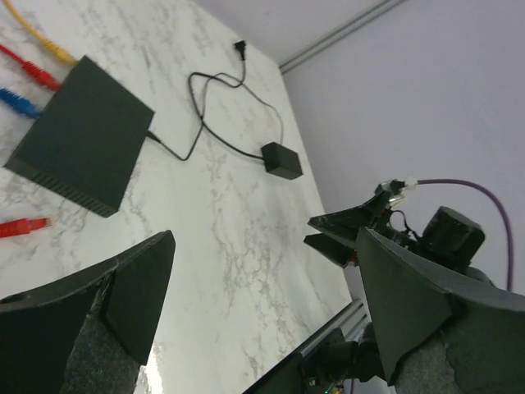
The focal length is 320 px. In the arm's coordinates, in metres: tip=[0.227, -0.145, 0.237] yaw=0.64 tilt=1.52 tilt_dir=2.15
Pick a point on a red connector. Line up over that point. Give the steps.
Red connector: pixel (25, 226)
Spot straight below the gripper: (41, 317)
Error right in the picture ≈ -0.042 m
Error up in the picture ≈ 0.064 m
Picture right, in the arm's axes = (cos(yaw), sin(yaw)) = (cos(0.64), sin(0.64)) = (0.802, 0.597)
Picture up, in the arm's axes = (-sin(yaw), cos(yaw)) = (-0.597, 0.802)
Move = error right × picture right + error up × picture up = -0.042 × (0.802, 0.597) + 0.064 × (-0.597, 0.802) = (-0.072, 0.026) m
New position = tip + move = (0.227, -0.145) + (-0.072, 0.026) = (0.155, -0.119) m
Length of the move = √((-0.072)² + 0.026²) = 0.077 m
Lined up to begin with (within 0.02 m)? 0.077 ≥ 0.02, so no
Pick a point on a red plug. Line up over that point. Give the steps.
Red plug: pixel (43, 77)
Spot straight below the gripper: (41, 317)
Error right in the picture ≈ -0.088 m
Error up in the picture ≈ 0.211 m
Picture right, in the arm's axes = (cos(yaw), sin(yaw)) = (cos(0.64), sin(0.64)) = (0.802, 0.597)
Picture up, in the arm's axes = (-sin(yaw), cos(yaw)) = (-0.597, 0.802)
Move = error right × picture right + error up × picture up = -0.088 × (0.802, 0.597) + 0.211 × (-0.597, 0.802) = (-0.197, 0.117) m
New position = tip + move = (0.227, -0.145) + (-0.197, 0.117) = (0.030, -0.028) m
Length of the move = √((-0.197)² + 0.117²) = 0.229 m
Lined up to begin with (within 0.02 m)? 0.229 ≥ 0.02, so no
